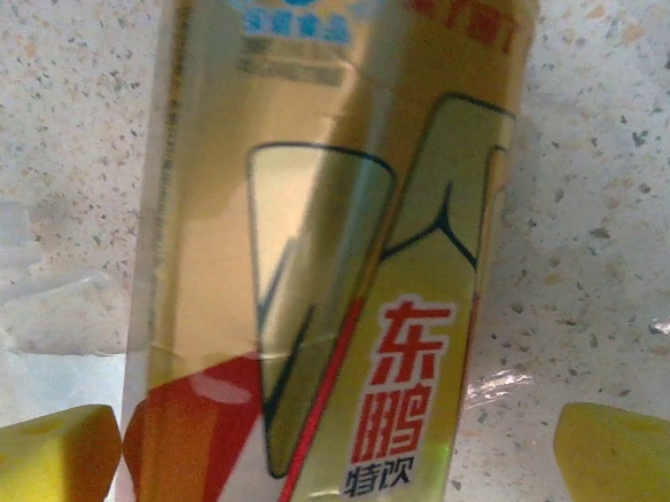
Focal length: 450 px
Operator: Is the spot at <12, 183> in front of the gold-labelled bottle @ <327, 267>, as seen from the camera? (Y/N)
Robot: N
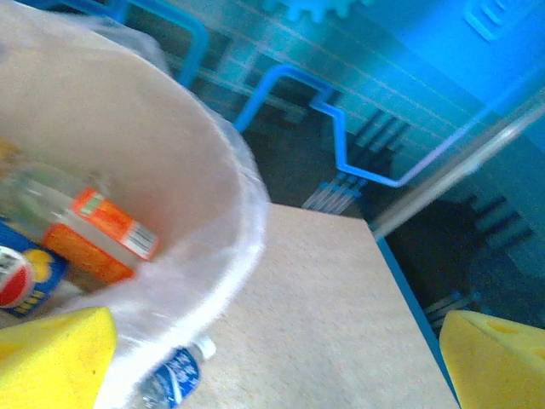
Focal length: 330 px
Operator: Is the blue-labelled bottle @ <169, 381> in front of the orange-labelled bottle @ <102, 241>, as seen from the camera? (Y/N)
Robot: N
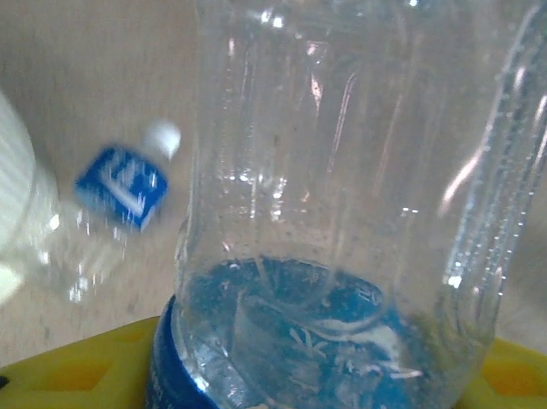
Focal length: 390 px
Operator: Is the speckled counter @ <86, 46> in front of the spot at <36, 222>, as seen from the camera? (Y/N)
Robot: N
